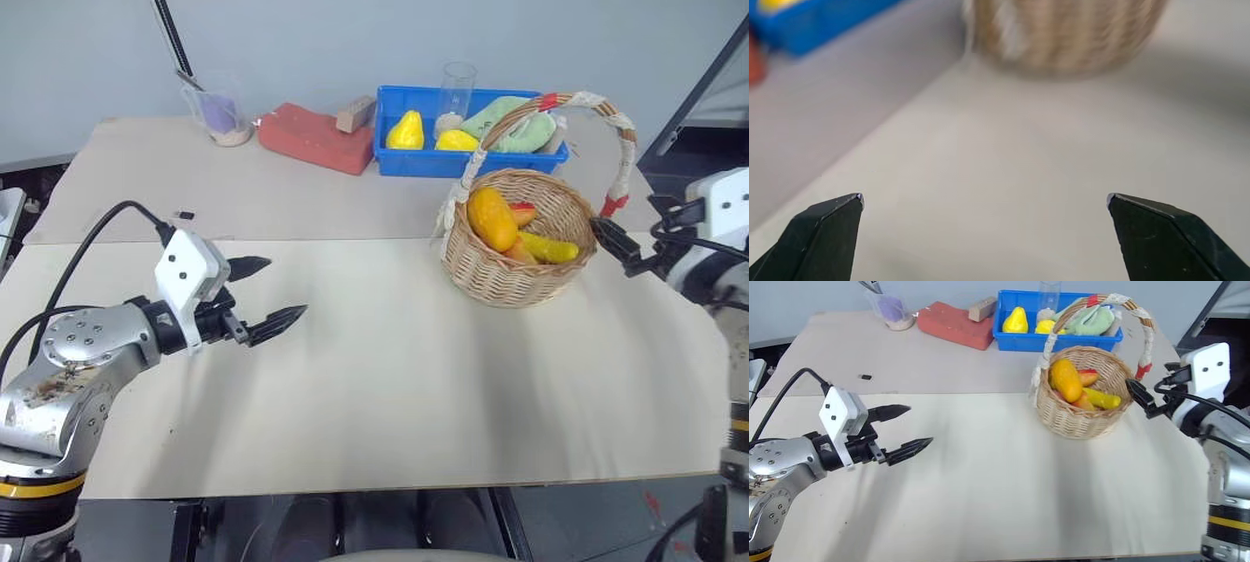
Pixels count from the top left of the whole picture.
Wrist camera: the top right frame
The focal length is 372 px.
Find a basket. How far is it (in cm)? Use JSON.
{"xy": [1069, 20], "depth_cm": 29.7}
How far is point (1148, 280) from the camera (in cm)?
8.4
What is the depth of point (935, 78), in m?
0.38
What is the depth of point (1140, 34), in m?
0.33
